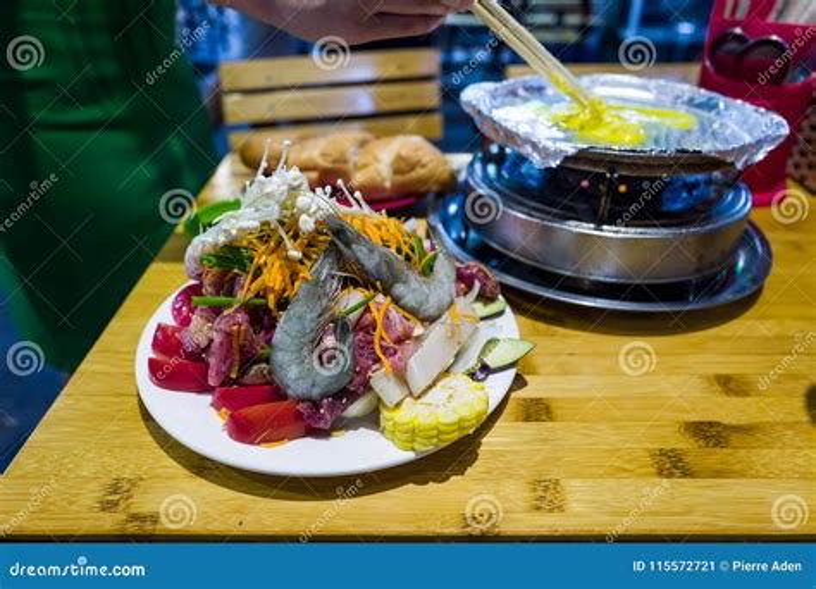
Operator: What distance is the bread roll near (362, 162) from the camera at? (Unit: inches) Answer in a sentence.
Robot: The camera is separated from the bread roll near (362, 162) by 34.2 inches.
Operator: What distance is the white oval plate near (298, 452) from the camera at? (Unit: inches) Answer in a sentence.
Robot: The camera is separated from the white oval plate near (298, 452) by 21.9 inches.
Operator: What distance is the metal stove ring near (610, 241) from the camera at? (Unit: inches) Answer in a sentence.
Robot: The camera is separated from the metal stove ring near (610, 241) by 26.8 inches.
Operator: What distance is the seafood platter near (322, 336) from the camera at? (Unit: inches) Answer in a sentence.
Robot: The camera is separated from the seafood platter near (322, 336) by 22.8 inches.
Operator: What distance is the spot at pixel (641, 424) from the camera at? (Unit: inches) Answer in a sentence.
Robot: The camera is separated from the spot at pixel (641, 424) by 23.9 inches.
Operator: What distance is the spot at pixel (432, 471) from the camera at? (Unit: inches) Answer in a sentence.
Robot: The camera is separated from the spot at pixel (432, 471) by 22.6 inches.
